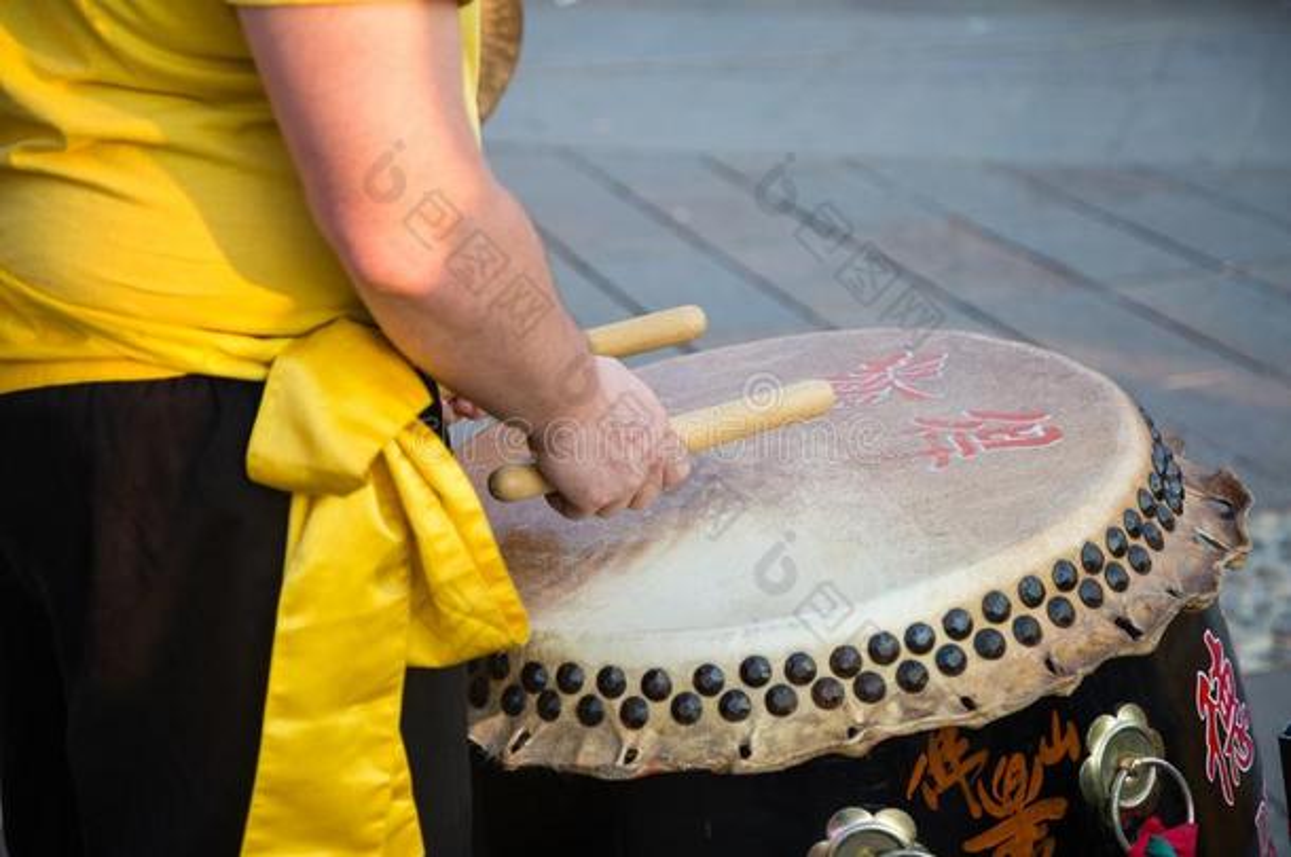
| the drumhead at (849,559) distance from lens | 8.4 feet |
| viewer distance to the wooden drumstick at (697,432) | 8.4 feet |
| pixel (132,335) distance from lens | 7.5 feet |
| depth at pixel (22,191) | 7.6 feet |
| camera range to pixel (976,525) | 8.5 feet |
